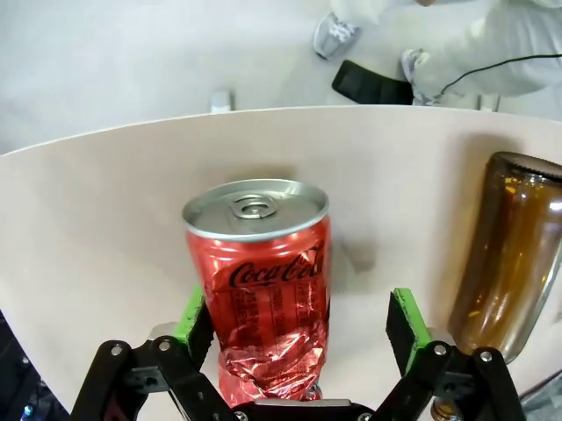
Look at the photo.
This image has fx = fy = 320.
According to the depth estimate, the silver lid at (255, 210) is 10.5 cm from the camera.
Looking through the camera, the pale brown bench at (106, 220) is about 13.6 cm away.
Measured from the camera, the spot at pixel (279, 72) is 87.5 cm away.
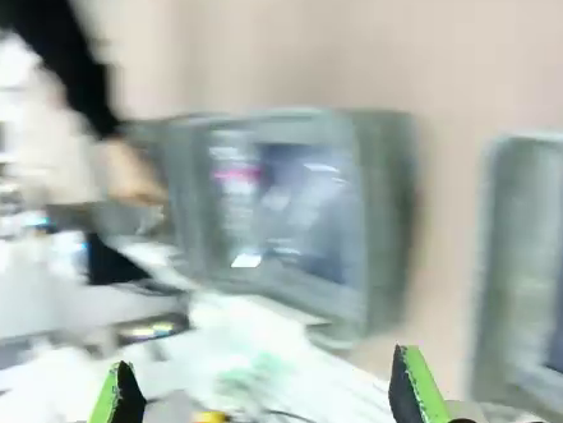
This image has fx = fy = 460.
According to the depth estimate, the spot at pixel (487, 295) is 32.0 cm from the camera.
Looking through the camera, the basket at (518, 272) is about 33.9 cm away.
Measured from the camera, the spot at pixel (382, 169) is 40.3 cm away.
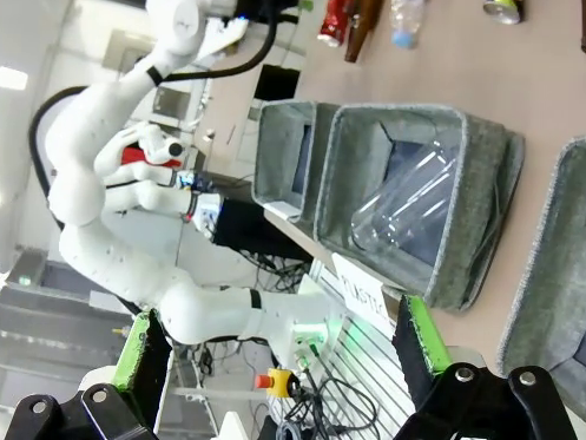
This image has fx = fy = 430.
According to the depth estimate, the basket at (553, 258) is 33.6 cm from the camera.
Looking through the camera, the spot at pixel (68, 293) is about 499.2 cm away.
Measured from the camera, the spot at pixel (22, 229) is 540.5 cm away.
